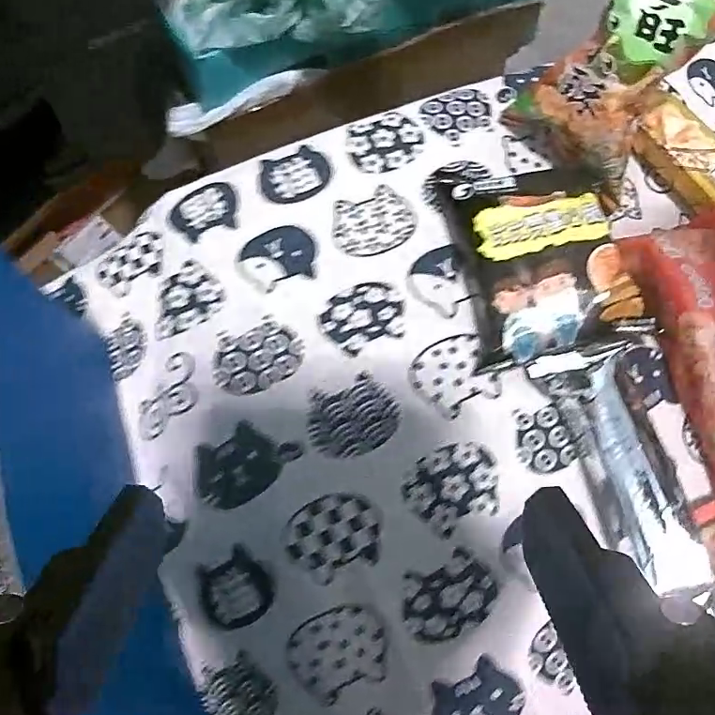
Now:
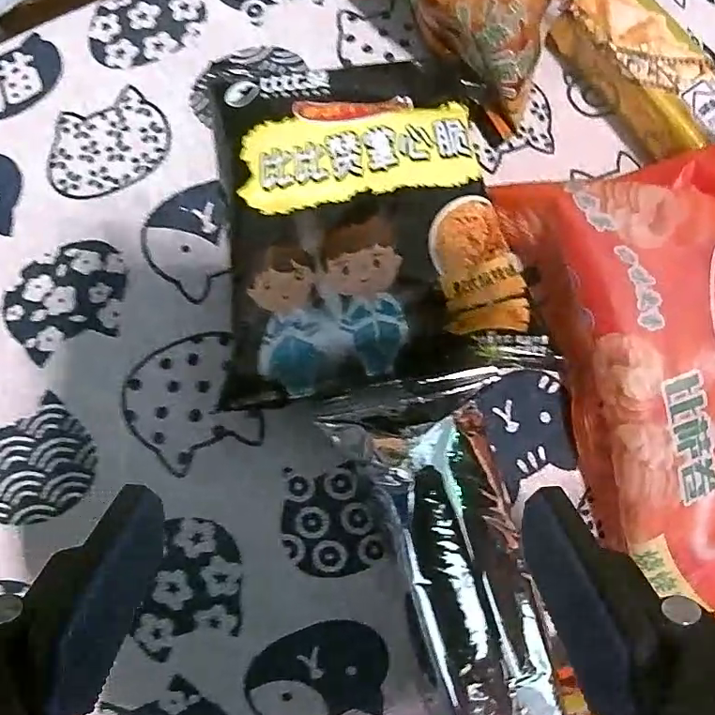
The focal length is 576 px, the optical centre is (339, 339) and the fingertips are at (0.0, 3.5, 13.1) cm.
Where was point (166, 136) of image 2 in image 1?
[413, 217]
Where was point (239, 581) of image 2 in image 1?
[495, 478]
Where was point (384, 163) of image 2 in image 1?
[558, 229]
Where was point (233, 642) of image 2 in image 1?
[493, 519]
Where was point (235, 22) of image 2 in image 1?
[443, 144]
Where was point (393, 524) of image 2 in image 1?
[583, 435]
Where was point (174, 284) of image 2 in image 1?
[434, 307]
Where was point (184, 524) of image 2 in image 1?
[458, 447]
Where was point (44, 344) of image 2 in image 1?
[353, 345]
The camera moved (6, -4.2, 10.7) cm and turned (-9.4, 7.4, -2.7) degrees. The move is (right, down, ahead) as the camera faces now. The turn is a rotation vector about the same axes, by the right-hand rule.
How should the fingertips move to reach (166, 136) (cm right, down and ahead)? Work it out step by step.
Match in image 1: (413, 217)
Lens distortion: too large to triangulate
Estimated depth ~ 17.0 cm
Right of the camera ~ -5.5 cm
Down from the camera ~ -6.5 cm
From the fingertips = (right, down, depth) - fingertips = (-5.5, -6.5, 17.0) - (0.0, 3.5, 13.1) = (-5.5, -10.0, 3.9) cm
If I closed now, would that point be between the fingertips? no
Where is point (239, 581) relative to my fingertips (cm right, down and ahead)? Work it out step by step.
Match in image 1: (495, 478)
Lens distortion: large, but it mostly cancels out here
Corrected for the turn = (495, 478) rotated by (9.4, -7.4, 2.7) degrees = (410, 384)
Shift in y = 384 - 581 = -197 px
Pixels from centre = 384 - 339 = 45 px
Depth = (focal length * move down - pixels from centre * move ahead) / shift = (576 * (-4.2) - 45 * 10.7) / (-197) = (-2419.2 - 481.5) / (-197) = -2900.7 / (-197) = 14.7 cm
Right of the camera ~ -2.7 cm
Down from the camera ~ 6.7 cm
From the fingertips = (right, down, depth) - fingertips = (-2.7, 6.7, 14.7) - (0.0, 3.5, 13.1) = (-2.7, 3.2, 1.6) cm
If I closed now, would that point be between the fingertips? no
